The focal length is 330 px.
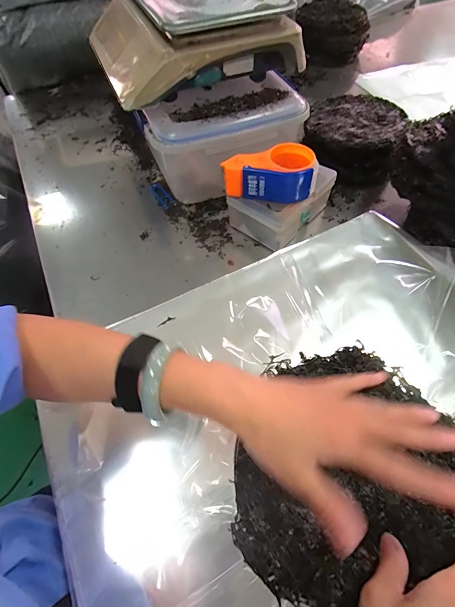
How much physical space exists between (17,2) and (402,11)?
1.407m

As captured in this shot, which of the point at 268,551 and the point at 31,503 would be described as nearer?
the point at 268,551

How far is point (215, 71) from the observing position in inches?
22.60

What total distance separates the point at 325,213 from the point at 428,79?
2.768ft

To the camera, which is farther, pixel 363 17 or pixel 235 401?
pixel 363 17

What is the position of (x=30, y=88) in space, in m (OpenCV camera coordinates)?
(-0.594, -0.649, 0.989)

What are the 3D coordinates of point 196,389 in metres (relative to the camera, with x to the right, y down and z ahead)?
(-0.026, 0.069, 0.274)

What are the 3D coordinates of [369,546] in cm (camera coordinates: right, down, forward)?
(11.9, 20.2, 28.3)

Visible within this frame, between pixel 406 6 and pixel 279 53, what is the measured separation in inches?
48.68

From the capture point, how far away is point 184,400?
0.908ft

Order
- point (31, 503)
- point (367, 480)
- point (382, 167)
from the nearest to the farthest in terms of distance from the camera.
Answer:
point (367, 480) → point (31, 503) → point (382, 167)

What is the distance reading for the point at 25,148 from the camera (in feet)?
2.668

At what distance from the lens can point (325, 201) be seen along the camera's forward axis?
661 mm

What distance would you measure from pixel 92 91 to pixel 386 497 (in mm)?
1115

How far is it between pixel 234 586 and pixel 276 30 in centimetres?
88.4

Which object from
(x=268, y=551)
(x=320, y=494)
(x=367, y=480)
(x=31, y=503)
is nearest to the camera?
(x=320, y=494)

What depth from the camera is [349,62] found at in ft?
3.338

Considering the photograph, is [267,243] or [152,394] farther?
[267,243]

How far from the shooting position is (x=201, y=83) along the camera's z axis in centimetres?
59.4

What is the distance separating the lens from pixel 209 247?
2.030 feet

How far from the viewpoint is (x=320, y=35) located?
934mm

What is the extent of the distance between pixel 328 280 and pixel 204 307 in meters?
0.204

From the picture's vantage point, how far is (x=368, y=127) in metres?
0.665
